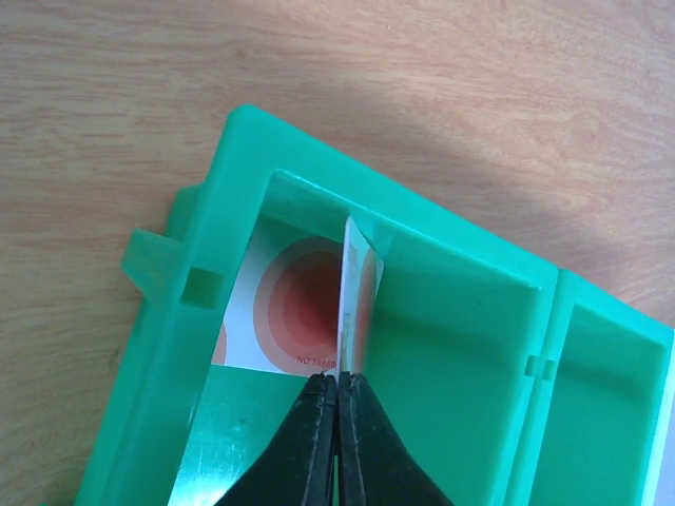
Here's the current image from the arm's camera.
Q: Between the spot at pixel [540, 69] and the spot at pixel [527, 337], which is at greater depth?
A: The spot at pixel [540, 69]
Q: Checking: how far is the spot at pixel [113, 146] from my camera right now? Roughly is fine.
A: Around 0.13m
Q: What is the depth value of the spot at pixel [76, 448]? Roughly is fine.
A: Around 0.13m
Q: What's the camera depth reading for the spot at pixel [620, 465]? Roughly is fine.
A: Around 0.20m
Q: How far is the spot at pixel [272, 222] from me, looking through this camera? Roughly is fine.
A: Around 0.15m
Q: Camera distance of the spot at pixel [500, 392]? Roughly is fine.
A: Around 0.13m
